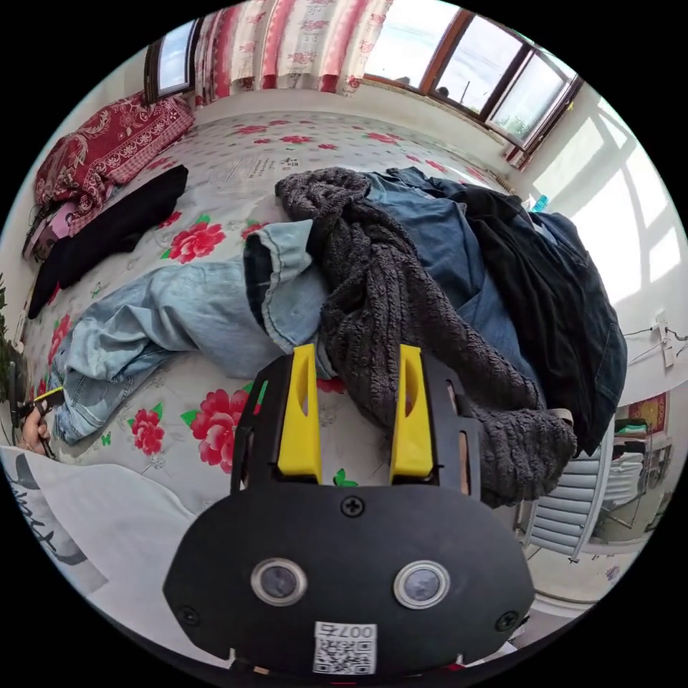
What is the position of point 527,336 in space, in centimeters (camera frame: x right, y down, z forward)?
(38.1, -3.2, 32.3)

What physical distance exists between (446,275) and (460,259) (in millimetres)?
70

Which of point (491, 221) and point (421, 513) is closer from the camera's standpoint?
point (421, 513)

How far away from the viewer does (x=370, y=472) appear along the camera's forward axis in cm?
33.2

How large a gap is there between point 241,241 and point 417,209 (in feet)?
1.661

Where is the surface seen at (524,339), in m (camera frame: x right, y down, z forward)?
(0.377, -0.026, 0.327)

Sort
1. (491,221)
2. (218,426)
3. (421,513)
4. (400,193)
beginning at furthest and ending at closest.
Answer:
(400,193)
(491,221)
(218,426)
(421,513)

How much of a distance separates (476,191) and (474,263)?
0.327 metres

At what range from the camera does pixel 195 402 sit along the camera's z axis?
1.039ft

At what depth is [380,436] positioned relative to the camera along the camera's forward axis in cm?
35.6

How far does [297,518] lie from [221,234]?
0.634 metres

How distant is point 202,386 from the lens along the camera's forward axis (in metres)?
0.329

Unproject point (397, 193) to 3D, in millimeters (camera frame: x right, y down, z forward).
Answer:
(182, -564, 580)

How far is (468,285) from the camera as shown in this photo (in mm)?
387

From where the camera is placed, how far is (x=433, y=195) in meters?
0.622

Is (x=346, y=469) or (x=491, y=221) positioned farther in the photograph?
(x=491, y=221)

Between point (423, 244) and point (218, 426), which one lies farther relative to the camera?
point (423, 244)

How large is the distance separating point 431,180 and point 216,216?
3.005ft

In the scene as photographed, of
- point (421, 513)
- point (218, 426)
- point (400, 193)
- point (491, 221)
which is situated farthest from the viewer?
point (400, 193)

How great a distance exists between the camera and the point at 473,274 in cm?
39.1

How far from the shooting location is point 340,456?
33.4 cm

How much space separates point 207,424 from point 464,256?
0.661m

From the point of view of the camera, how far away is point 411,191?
595 millimetres
